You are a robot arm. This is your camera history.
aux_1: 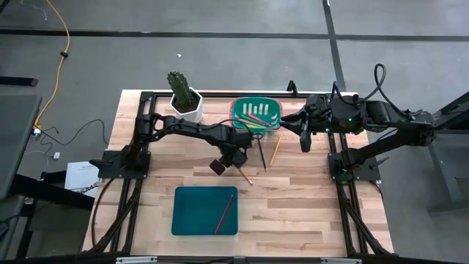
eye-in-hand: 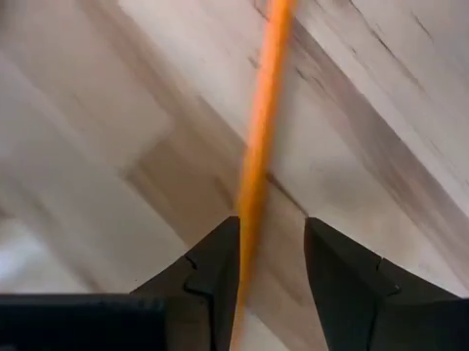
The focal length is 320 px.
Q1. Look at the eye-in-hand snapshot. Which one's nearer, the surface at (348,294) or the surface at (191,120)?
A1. The surface at (348,294)

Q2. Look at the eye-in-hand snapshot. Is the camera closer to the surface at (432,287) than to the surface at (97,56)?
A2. Yes

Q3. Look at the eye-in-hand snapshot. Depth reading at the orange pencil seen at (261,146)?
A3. 0.12 m

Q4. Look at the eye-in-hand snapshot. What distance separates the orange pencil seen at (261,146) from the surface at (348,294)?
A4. 0.07 m

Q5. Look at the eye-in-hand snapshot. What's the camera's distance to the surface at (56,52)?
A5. 0.12 m

